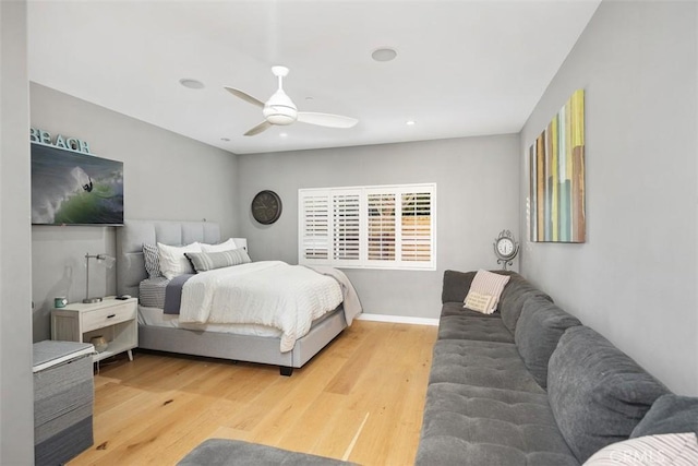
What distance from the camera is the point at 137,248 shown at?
3.85m

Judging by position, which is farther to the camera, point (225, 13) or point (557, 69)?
point (557, 69)

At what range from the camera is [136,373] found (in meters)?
3.32

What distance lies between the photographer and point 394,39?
2340mm

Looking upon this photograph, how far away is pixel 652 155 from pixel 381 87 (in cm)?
221

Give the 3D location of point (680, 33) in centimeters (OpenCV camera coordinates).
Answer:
(117, -70, 123)

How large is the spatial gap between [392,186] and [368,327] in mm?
2066

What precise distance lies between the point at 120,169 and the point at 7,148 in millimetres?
2276

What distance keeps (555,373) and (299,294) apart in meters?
2.22

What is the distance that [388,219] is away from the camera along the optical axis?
203 inches

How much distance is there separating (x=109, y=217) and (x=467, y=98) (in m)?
3.80

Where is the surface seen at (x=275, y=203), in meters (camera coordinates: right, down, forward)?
(-1.21, -0.48, 5.73)

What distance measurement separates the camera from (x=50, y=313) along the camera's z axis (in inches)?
120

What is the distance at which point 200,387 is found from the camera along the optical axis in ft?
9.93

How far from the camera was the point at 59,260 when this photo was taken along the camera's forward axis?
3.22 m

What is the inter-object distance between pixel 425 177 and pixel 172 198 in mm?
3441

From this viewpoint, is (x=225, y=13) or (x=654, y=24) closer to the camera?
(x=654, y=24)

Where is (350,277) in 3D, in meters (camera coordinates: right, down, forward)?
(0.03, 0.69, 5.36)

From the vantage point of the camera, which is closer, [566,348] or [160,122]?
[566,348]

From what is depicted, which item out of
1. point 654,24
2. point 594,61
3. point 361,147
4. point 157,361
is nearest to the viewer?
point 654,24

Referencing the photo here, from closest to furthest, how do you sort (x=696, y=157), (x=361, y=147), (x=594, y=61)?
(x=696, y=157), (x=594, y=61), (x=361, y=147)

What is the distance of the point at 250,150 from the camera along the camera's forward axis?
5.57 metres

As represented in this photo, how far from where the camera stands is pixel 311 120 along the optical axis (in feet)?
9.66
